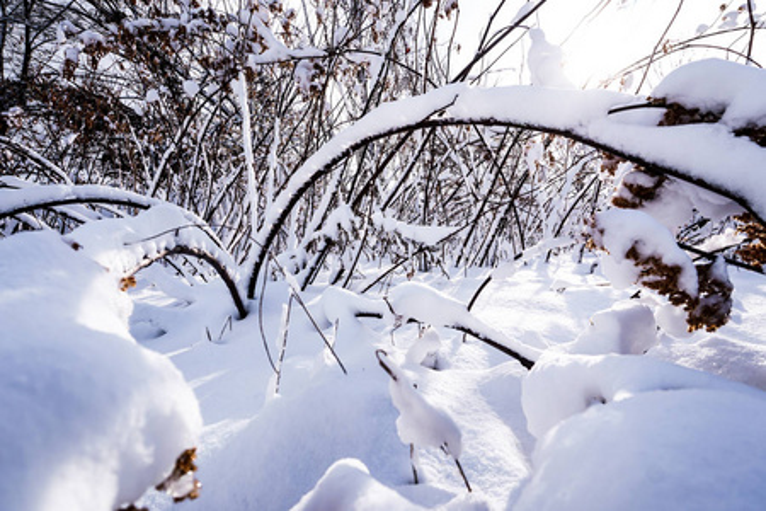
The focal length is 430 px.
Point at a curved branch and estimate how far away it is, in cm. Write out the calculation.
Pixel: (203, 258)
Opposite edges: (147, 256), (244, 304)
Size in pixels = √((244 - 147)² + (304 - 256)²) = 108 px
True size ≈ 24.7 cm
Distance = focal length × true size / size in pixels = 430 × 24.7 / 108 = 98.3 cm
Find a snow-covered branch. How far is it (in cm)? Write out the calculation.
Pixel: (423, 312)
Opposite edges: (325, 292), (538, 353)
Size in pixels = √((538 - 325)² + (353 - 292)²) = 222 px
True size ≈ 47.4 cm
Distance = focal length × true size / size in pixels = 430 × 47.4 / 222 = 91.8 cm
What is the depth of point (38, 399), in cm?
32.7
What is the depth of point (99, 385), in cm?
34.4
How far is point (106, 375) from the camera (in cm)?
35.1
